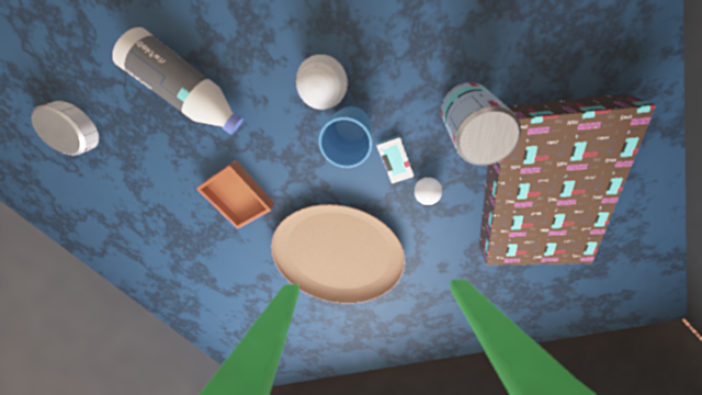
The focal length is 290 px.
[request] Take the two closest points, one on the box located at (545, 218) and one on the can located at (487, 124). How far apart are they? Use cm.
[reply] 0.6
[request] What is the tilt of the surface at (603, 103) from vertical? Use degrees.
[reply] 0
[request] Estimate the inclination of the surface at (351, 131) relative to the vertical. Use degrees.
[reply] 90
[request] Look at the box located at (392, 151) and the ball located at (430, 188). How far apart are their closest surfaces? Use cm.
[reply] 1.1
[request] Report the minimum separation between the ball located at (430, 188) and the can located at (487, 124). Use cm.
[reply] 8.0
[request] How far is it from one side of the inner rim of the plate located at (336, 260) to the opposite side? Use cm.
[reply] 26.4
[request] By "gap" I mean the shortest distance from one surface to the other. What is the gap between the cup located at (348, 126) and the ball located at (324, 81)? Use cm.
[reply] 0.9
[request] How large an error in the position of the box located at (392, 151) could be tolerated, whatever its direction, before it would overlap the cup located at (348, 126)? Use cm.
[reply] 2.0
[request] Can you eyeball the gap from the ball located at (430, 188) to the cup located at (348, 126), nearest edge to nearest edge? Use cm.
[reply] 10.6
